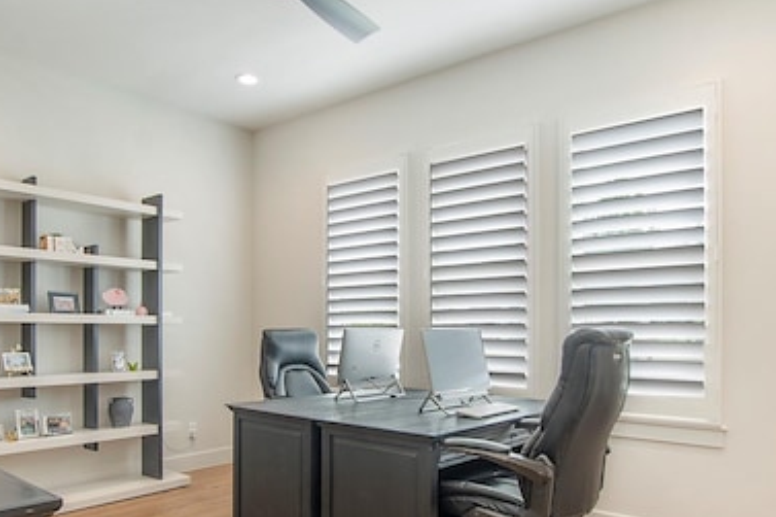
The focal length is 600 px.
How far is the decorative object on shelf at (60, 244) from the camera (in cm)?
409.8
